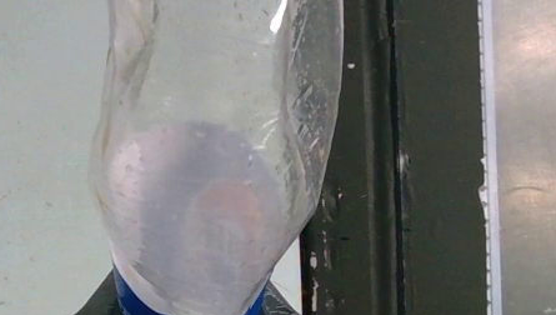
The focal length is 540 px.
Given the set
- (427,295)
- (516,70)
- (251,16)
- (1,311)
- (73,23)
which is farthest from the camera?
(516,70)

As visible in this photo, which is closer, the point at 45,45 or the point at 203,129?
the point at 203,129

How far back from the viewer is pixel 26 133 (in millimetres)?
318

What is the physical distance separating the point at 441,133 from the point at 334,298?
0.422 ft

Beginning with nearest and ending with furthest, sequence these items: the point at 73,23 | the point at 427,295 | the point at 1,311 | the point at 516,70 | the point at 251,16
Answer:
the point at 251,16, the point at 1,311, the point at 73,23, the point at 427,295, the point at 516,70

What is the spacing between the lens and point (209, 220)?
0.08m

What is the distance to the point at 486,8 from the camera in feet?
1.27

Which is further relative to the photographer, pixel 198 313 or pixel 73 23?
pixel 73 23

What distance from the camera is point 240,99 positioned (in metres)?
0.08

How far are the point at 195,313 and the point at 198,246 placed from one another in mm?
13

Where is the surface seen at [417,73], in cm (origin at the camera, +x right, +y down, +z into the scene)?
(8.9, -5.4, 37.2)

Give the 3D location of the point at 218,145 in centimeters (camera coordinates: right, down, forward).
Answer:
(-0.9, -0.2, 7.7)

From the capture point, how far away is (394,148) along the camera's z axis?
0.37 m

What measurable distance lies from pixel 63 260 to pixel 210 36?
284 millimetres

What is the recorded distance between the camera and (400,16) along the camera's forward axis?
1.222ft

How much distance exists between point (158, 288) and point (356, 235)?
0.929ft

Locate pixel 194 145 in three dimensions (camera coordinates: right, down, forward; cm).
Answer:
(-1.2, -0.2, 7.6)

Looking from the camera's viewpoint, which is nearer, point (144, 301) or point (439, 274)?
point (144, 301)

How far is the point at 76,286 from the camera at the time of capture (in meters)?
0.32

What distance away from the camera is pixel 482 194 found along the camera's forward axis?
0.38 m

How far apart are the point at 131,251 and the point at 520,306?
0.36 meters

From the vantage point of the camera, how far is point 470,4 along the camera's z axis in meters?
0.38

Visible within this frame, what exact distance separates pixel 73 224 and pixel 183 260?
0.869 feet
